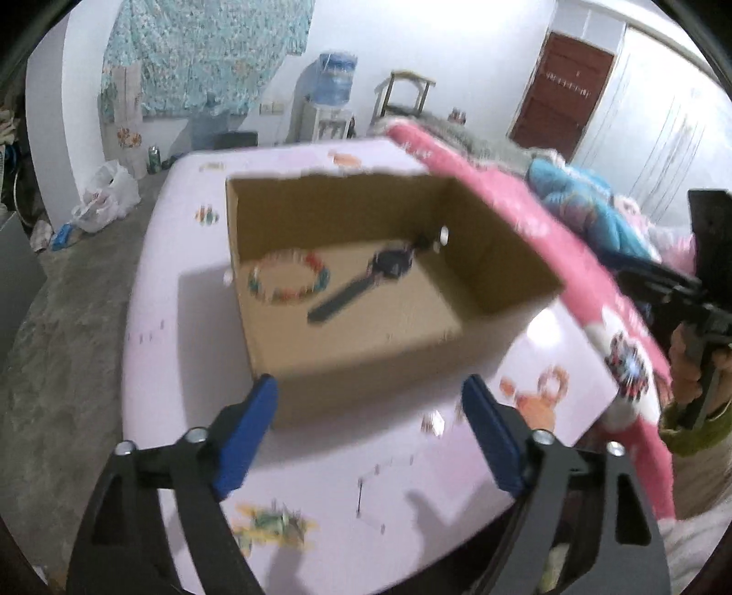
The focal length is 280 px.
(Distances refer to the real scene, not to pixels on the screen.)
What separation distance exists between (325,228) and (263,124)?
1.79 m

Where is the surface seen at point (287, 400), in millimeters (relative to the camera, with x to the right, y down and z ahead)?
(-47, 55, 158)

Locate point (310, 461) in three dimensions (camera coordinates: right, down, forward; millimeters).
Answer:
(-45, 122, 199)

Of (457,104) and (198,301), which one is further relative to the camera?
(457,104)

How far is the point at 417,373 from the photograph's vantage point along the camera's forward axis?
21.8cm

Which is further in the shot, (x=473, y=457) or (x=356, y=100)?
(x=356, y=100)

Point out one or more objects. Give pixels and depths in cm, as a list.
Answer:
- bed (183, 321): 24.5 cm
- watch (366, 282): 32.8 cm

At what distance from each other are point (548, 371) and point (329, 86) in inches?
72.94

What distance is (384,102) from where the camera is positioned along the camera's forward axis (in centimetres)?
167.9

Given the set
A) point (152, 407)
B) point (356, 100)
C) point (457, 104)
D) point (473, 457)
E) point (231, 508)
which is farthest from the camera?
point (457, 104)

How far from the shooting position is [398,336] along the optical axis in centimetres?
29.4

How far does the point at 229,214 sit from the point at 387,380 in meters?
0.18

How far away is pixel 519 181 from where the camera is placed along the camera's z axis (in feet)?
2.48

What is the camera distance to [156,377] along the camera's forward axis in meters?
0.20

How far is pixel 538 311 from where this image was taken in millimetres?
237

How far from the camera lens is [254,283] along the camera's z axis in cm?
29.3

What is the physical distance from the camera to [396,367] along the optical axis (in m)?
0.18

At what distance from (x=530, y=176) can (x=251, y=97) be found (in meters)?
1.66
